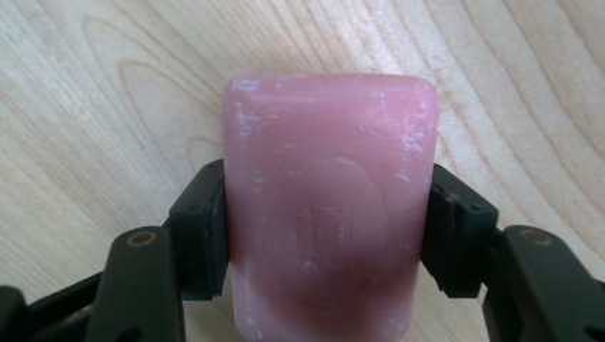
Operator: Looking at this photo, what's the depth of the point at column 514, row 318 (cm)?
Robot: 6.4 cm
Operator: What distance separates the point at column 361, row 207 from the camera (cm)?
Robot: 7.4 cm
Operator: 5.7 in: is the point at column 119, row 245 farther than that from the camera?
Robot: Nope
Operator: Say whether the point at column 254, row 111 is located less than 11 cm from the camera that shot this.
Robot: Yep
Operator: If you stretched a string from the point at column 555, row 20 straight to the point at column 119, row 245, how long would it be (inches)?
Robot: 5.1 in
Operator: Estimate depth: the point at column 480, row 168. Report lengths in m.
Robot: 0.103 m
